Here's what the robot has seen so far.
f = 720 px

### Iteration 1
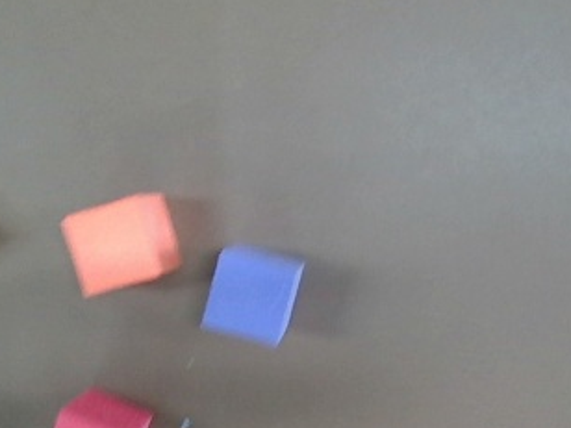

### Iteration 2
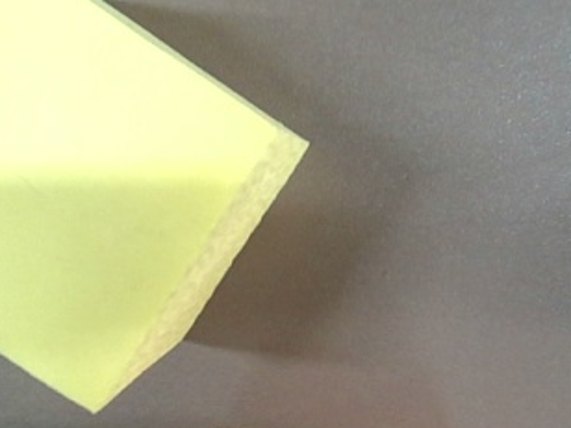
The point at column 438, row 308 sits 17.6 centimetres from the camera.
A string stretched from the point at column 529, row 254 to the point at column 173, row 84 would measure 9.8 centimetres.
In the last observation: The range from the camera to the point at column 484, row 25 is 17.3 centimetres.
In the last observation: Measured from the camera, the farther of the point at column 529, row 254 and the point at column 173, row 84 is the point at column 529, row 254.
